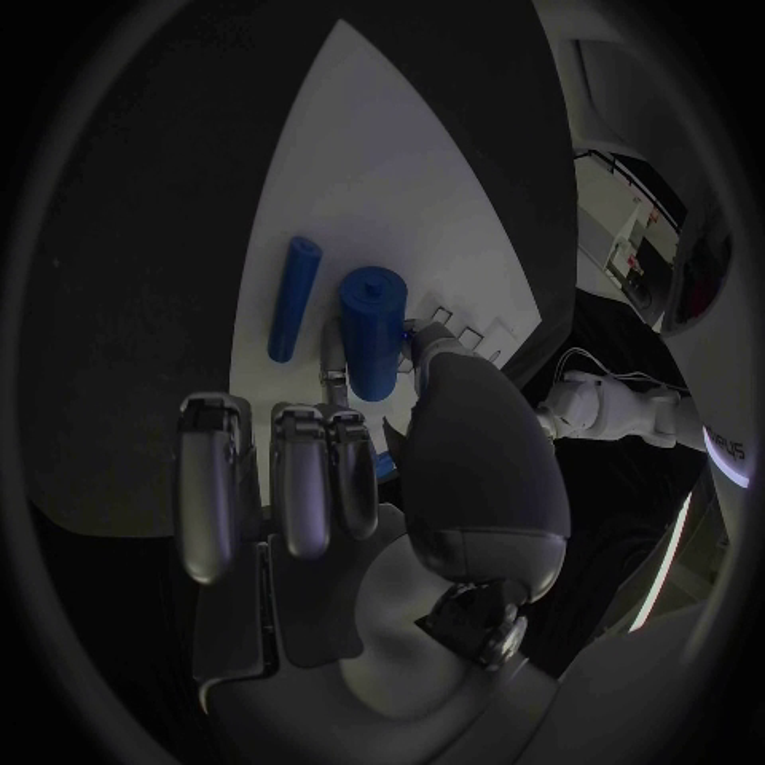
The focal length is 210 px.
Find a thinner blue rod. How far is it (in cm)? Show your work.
Location: (292, 297)
Edge pixels: (277, 362), (308, 239)
Size in pixels = √((308 - 277)² + (362 - 239)²) = 127 px
Physical size ≈ 5.5 cm
Depth = focal length × physical size / size in pixels = 210 × 5.5 / 127 = 9.1 cm
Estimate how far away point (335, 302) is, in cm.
11.9
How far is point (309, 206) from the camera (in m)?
0.079
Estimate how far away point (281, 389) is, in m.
0.144
